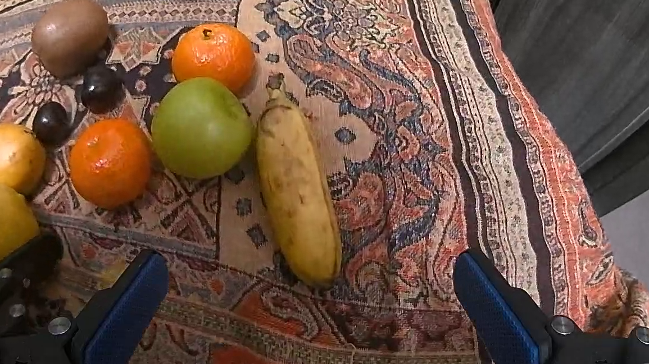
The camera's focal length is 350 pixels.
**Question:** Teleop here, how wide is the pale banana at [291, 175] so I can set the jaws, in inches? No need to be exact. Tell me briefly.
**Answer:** 1 in

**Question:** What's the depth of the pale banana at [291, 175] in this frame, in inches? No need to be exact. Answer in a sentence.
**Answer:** That's 6 in.

